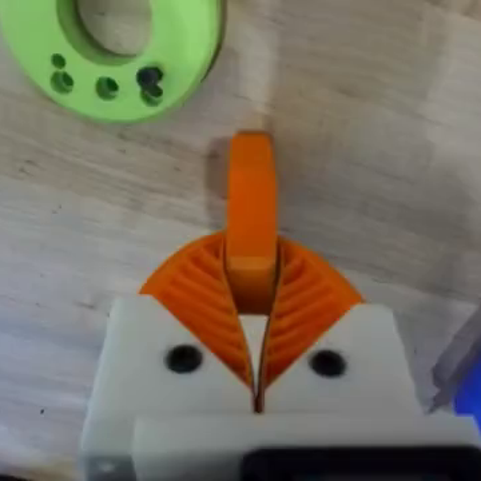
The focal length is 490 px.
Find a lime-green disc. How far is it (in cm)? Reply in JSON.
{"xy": [114, 87], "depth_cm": 21.3}
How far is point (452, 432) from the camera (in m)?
0.107
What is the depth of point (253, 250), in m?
0.183
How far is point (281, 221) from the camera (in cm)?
26.0
